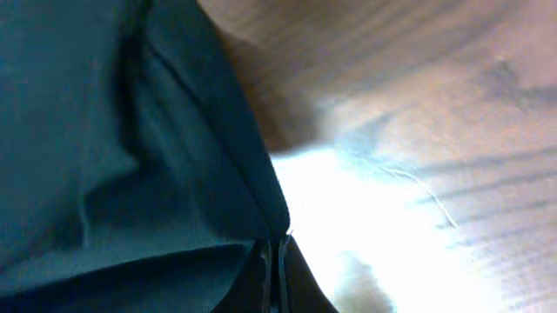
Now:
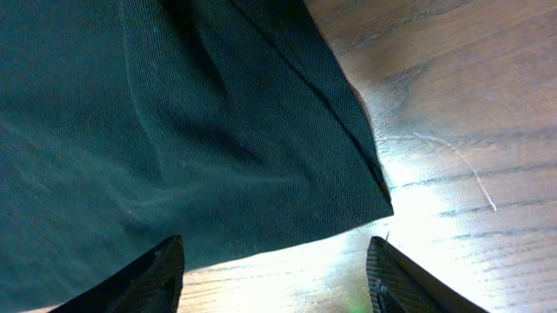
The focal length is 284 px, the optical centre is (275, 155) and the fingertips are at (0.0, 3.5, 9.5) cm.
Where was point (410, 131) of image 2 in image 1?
[380, 167]
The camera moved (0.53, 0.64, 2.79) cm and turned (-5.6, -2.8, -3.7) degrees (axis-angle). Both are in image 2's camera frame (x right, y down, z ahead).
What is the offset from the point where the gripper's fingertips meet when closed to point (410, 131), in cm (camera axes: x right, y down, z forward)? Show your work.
Match in image 1: (380, 167)
Lens distortion: small
Corrected for the turn = (380, 167) rotated by (5.6, 2.8, 3.7) degrees = (396, 147)
Parallax in y = 147 − 131 = 16 px
Pixels from centre = 147 − 155 = -8 px
Depth = (focal length × move down − pixels from centre × move ahead) ÷ parallax = (284 × 0.64 − (-8) × 2.79) ÷ 16 = (181.76 − (-22.32)) ÷ 16 = 204.08 ÷ 16 = 12.8 cm
Right of the camera = (x − centre x) × depth ÷ focal length = (410 − 275) × 12.8 ÷ 284 = 6.1 cm
Down from the camera = (y − centre y) × depth ÷ focal length = (131 − 155) × 12.8 ÷ 284 = -1.1 cm
From the fingertips = (right, down, depth) − fingertips = (6.1, -1.1, 12.8) − (0.0, 3.5, 9.5) = (6.1, -4.6, 3.3) cm
Between the fingers? no
